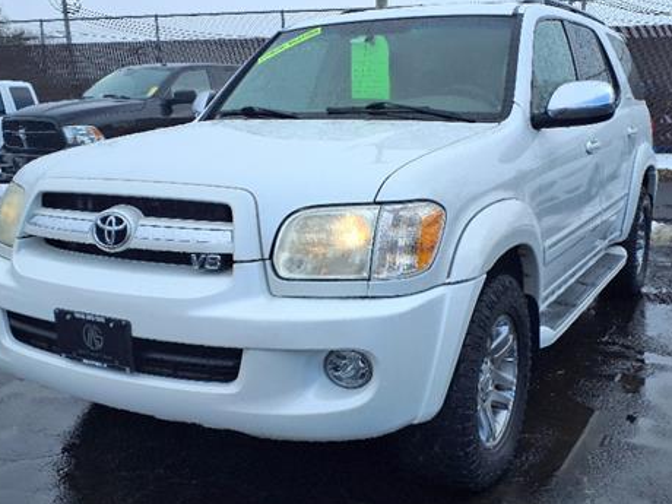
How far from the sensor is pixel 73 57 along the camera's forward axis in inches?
691

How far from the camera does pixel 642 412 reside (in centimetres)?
353

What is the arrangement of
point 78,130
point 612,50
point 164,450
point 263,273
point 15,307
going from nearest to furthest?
point 263,273 → point 15,307 → point 164,450 → point 612,50 → point 78,130

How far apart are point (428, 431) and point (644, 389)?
1784mm

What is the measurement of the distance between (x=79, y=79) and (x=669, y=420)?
16635mm

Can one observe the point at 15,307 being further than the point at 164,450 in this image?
No

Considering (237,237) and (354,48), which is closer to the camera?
(237,237)

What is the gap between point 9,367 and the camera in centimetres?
285

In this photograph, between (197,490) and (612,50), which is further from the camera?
(612,50)

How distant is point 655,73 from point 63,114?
9313 millimetres

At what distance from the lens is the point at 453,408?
248cm

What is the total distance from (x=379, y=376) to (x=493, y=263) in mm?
592

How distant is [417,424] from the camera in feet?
8.14

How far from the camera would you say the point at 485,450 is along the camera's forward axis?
2697 millimetres

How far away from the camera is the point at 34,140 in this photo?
936 centimetres

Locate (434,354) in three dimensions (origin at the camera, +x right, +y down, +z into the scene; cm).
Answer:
(30, 31, 231)

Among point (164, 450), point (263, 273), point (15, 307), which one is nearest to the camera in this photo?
point (263, 273)

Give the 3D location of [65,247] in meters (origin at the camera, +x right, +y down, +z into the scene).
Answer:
(-0.97, -0.02, 2.74)

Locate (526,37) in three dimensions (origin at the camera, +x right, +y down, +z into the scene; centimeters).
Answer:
(87, -98, 344)

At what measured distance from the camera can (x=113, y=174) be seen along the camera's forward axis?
103 inches

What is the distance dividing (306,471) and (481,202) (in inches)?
50.9

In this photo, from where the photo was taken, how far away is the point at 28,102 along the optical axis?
1261cm

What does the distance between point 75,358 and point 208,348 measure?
1.84 ft
